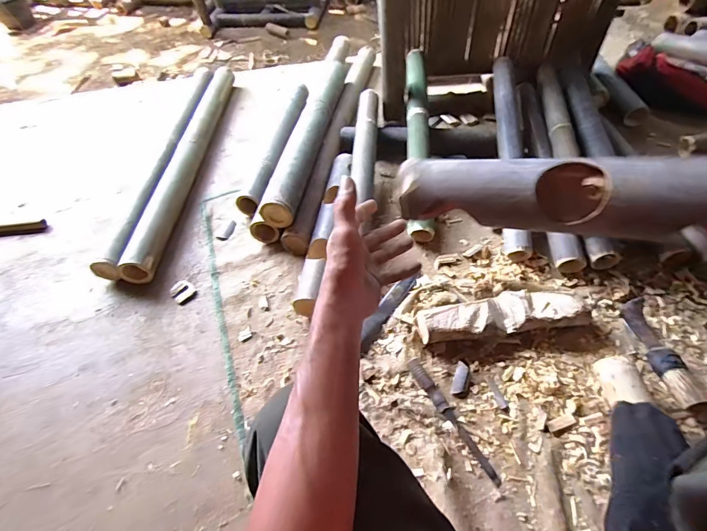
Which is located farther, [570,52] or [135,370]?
[570,52]

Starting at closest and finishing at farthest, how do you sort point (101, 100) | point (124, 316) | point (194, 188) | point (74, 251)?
point (124, 316), point (74, 251), point (194, 188), point (101, 100)

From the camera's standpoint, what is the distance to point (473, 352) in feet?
2.529

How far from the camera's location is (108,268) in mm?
929

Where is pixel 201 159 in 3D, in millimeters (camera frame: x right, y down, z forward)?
(-470, -331, 1233)

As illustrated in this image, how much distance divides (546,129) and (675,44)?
59.5cm

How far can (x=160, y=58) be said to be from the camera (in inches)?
84.63

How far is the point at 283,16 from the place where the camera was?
2303 mm

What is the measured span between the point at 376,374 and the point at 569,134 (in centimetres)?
78.1

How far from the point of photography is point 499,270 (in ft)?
2.905

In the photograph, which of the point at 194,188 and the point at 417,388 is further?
the point at 194,188

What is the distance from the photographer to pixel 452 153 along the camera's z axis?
1131 millimetres

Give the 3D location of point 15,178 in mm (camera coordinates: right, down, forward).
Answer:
(-1072, -279, 1274)

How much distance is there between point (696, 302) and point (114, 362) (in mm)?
1197

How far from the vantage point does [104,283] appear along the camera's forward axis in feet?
3.163

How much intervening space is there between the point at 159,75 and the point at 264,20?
2.363ft

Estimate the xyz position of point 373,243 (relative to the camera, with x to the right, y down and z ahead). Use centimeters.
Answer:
(2.7, -2.8, 50.9)

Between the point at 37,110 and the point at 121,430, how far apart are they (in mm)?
1485

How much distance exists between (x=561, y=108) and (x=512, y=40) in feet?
1.043

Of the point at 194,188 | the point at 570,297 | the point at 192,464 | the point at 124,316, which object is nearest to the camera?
the point at 192,464

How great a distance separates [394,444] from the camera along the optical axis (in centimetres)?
69.0

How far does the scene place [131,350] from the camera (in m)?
0.845

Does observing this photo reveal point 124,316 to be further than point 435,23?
No
